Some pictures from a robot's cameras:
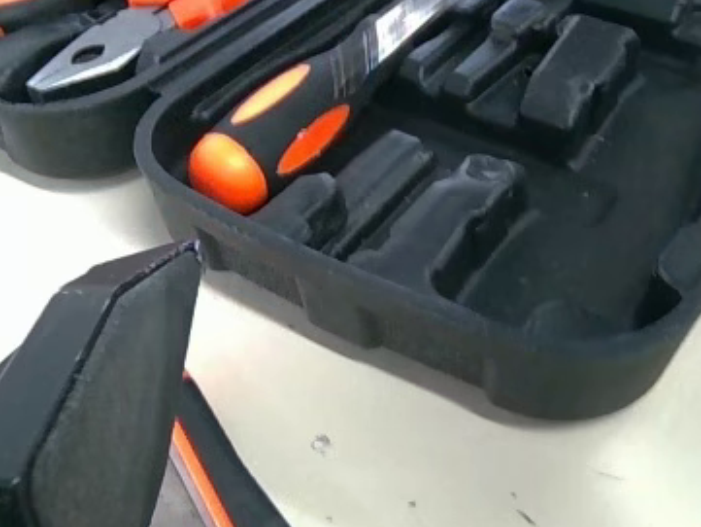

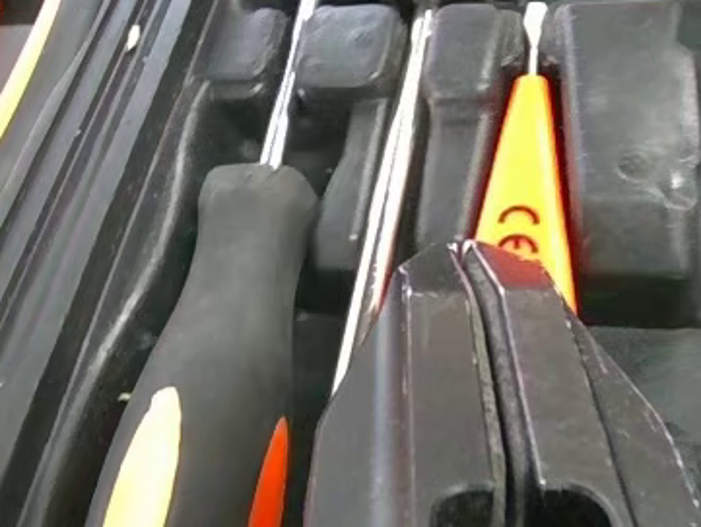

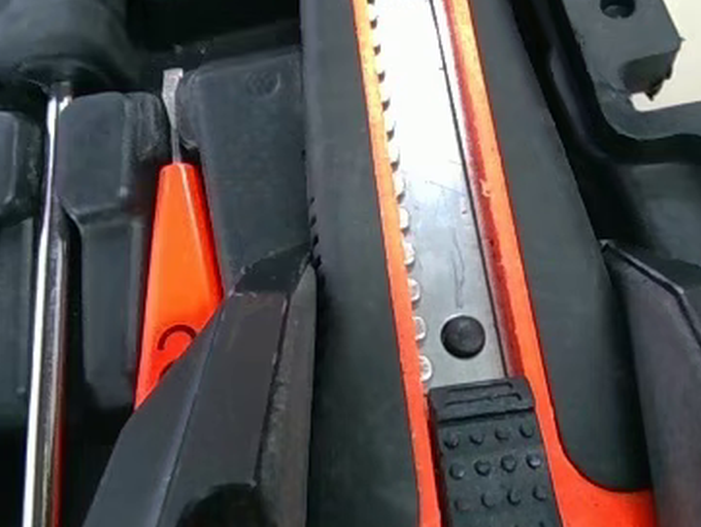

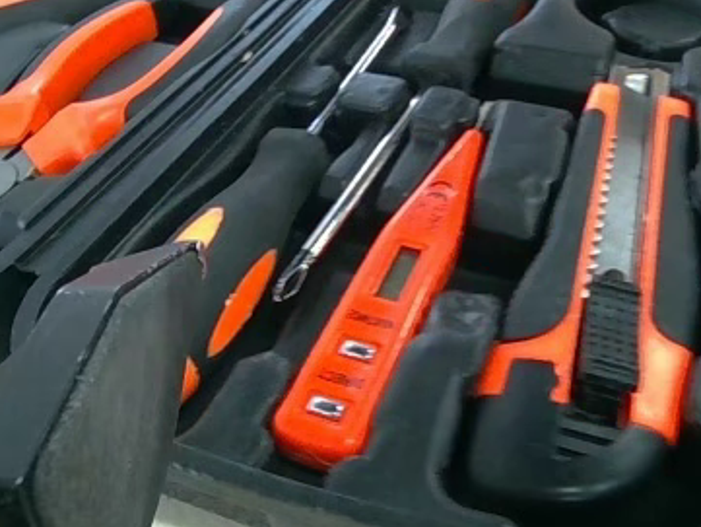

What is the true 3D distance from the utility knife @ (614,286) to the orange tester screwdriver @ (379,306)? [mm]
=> Roughly 49 millimeters.
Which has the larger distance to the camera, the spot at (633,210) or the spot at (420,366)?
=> The spot at (633,210).
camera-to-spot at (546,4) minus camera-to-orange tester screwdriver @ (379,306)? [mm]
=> Roughly 94 millimeters.
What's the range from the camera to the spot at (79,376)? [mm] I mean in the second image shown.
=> Roughly 111 millimeters.
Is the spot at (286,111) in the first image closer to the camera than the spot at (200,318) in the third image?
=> Nope.
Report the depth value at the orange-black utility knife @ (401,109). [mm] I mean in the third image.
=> Roughly 116 millimeters.
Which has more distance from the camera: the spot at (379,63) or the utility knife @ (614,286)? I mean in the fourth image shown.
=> The spot at (379,63).
